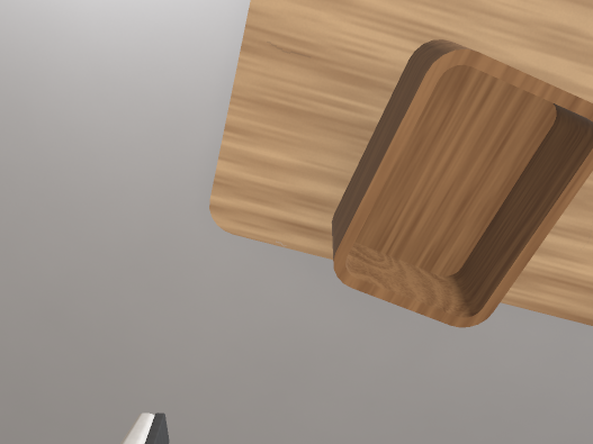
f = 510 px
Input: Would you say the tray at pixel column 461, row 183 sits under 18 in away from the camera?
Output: yes
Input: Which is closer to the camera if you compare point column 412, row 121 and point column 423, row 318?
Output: point column 412, row 121
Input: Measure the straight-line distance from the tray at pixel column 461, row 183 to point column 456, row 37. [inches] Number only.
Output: 2.2
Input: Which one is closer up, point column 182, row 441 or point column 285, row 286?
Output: point column 285, row 286
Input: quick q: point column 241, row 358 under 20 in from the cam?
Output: yes
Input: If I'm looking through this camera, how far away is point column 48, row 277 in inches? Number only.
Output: 9.5
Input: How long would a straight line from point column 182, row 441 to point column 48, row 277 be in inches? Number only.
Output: 4.6
